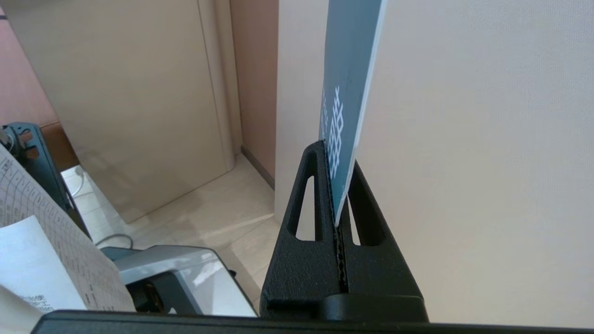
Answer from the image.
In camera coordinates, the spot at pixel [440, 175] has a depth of 42.1 cm.
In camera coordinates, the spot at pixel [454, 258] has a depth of 48.5 cm.
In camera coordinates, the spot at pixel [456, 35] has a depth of 31.4 cm.
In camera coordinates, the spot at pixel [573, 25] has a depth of 24.3 cm.
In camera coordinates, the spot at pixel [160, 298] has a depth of 66.2 cm.
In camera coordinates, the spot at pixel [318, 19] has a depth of 44.8 cm.
